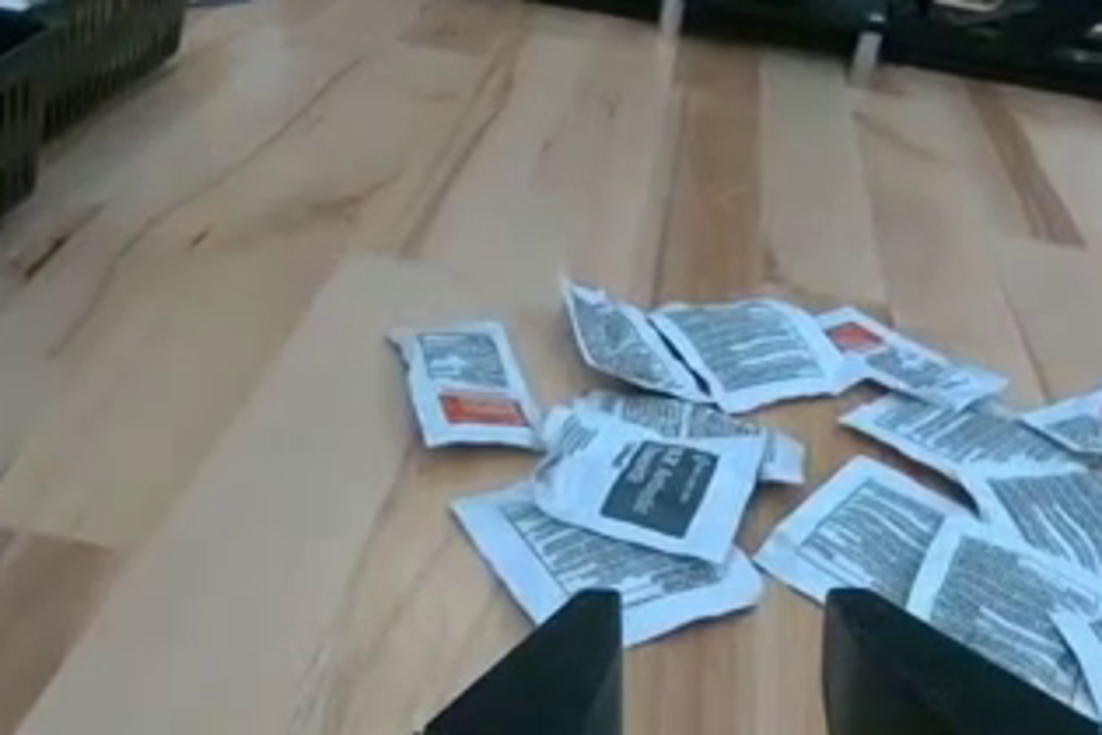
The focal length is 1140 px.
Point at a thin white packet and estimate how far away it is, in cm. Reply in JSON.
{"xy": [893, 358], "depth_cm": 34.5}
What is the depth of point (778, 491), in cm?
28.5
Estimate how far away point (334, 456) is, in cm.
27.3
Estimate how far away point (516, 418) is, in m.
0.291
